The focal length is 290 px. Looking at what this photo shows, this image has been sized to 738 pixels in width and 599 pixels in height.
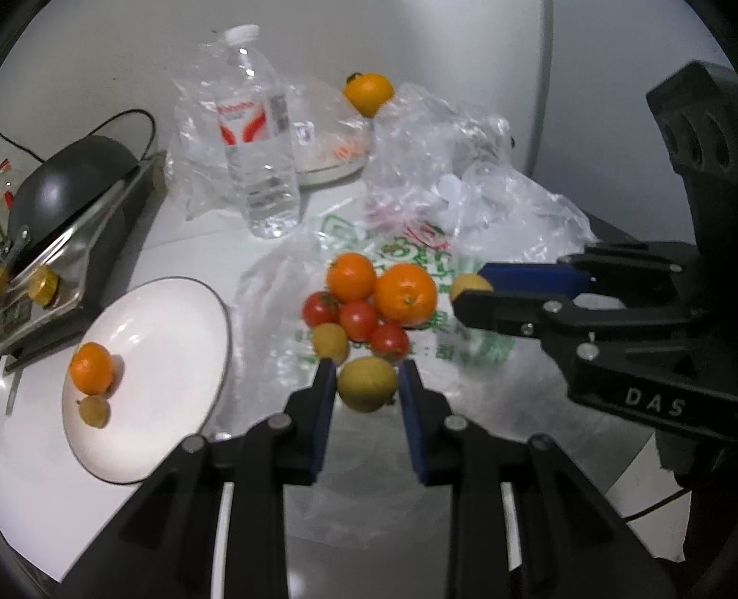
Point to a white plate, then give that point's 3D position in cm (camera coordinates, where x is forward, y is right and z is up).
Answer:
(174, 349), at (19.0, -15.4, -4.0)

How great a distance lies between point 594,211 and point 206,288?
65.0 cm

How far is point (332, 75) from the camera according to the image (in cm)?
45.7

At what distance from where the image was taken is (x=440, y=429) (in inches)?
3.00

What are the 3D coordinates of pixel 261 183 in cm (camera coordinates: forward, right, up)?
(25.1, -10.4, 11.2)

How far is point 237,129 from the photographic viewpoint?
207mm

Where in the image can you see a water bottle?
(261,147)

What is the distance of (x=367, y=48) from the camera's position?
0.431 meters

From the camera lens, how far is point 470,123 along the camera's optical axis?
0.220 m

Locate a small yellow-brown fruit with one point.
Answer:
(95, 411)

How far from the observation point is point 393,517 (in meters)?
0.121

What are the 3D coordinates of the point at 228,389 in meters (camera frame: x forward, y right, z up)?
(0.145, -0.080, -0.051)

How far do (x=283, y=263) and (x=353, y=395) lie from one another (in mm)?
121

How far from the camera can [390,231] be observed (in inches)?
9.93

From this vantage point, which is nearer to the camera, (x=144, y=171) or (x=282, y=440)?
(x=282, y=440)

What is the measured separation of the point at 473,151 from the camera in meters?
0.241

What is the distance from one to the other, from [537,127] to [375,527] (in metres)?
1.004

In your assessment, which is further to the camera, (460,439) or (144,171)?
(144,171)

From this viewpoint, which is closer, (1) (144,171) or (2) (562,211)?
(2) (562,211)

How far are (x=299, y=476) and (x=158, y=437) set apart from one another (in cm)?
15.2
